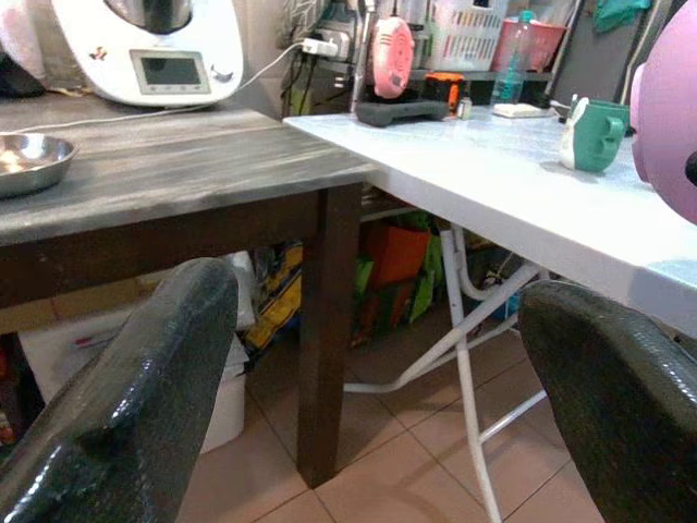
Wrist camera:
Judging by depth only, is the spot at (543,19) nearer to the viewer than the spot at (132,119)?

No

Distance of the spot at (473,171) relative to the spot at (543,19) (centimeters)?

85.1 centimeters

Depth check: which is nearer the camera, the spot at (28,72) or the spot at (145,363)?

The spot at (145,363)

Along the viewing direction, how far away is the spot at (473,171) (centimeters)?

61.6 centimeters

What's the camera's distance to the spot at (58,325) (centimeters)?

88.4 centimeters

